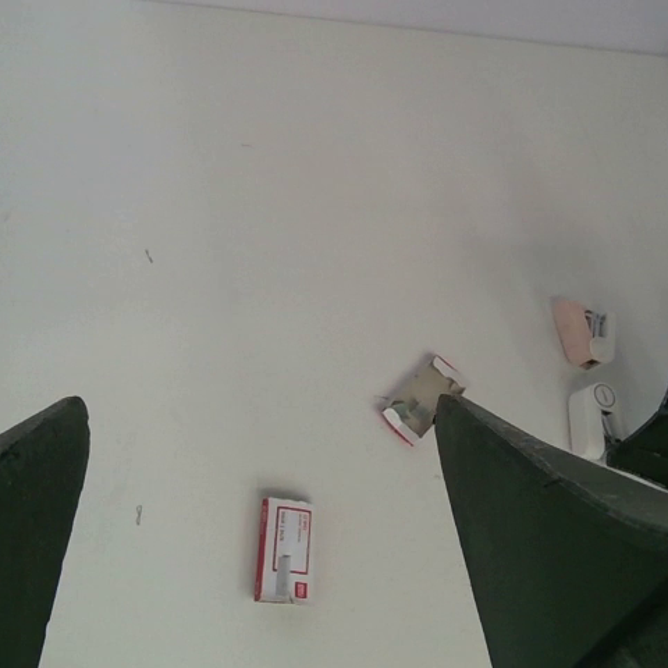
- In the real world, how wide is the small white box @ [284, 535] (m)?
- 0.037 meters
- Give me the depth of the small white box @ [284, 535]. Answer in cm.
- 40.9 centimeters
